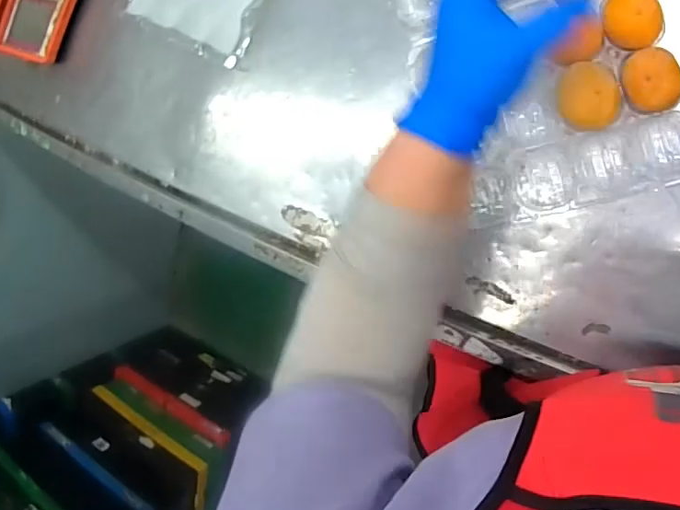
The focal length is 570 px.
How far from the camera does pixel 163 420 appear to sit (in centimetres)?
132.5

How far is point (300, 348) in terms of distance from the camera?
1.212ft

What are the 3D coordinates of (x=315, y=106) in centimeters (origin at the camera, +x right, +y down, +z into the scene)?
(-2.7, -13.9, 52.5)

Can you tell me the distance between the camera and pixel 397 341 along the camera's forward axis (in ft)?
1.156

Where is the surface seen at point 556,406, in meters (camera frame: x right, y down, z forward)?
(0.105, 0.076, 0.259)

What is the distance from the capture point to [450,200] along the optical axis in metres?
0.325

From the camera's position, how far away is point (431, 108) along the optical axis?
31.5 centimetres

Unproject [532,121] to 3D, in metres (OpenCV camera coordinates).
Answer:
(0.157, -0.112, 0.443)

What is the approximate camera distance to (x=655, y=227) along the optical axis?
0.413 m

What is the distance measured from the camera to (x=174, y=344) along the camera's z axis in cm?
161.6

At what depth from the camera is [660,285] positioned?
16.48 inches

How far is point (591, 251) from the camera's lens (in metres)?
0.440
